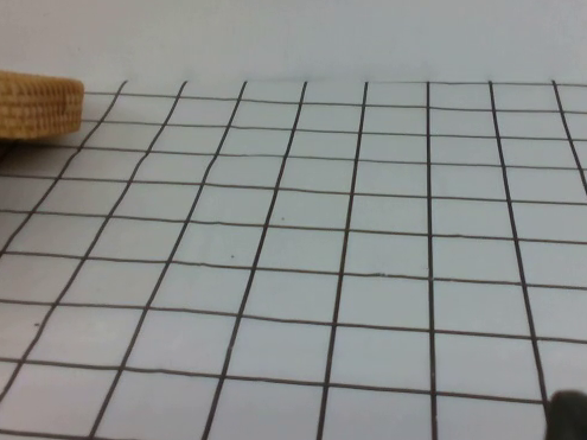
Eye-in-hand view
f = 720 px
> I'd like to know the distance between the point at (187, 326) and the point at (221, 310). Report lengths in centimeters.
About 2.0 cm
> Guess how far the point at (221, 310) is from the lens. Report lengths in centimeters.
About 38.6 cm
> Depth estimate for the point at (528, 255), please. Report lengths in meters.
About 0.417 m
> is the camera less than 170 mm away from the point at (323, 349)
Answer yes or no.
No
